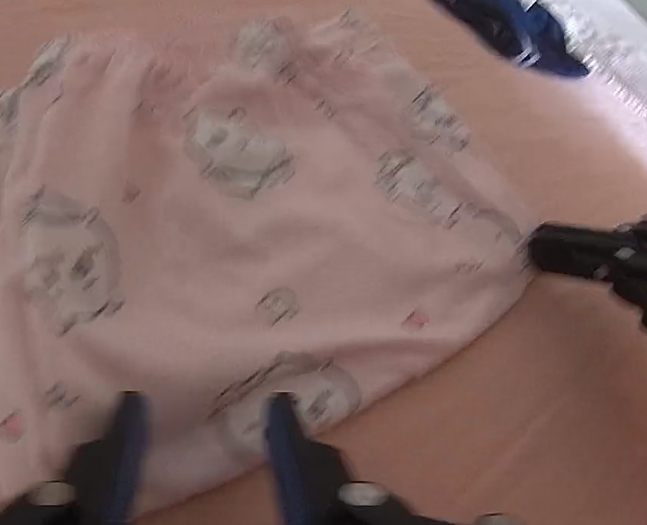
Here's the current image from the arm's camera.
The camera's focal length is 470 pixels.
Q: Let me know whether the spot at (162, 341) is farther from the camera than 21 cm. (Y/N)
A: N
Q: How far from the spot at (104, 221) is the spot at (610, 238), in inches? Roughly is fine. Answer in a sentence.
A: A string stretched from the spot at (610, 238) to the spot at (104, 221) would measure 8 in.
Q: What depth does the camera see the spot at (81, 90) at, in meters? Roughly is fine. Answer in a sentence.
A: From where the picture was taken, the spot at (81, 90) is about 0.15 m away.
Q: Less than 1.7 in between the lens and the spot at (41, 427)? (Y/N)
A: N
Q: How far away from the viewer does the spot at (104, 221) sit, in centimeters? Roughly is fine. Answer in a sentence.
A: Seen from the camera, the spot at (104, 221) lies at a depth of 13 cm.
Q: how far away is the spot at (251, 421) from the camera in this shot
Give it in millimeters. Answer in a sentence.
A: Relative to the camera, the spot at (251, 421) sits at a depth of 133 mm.
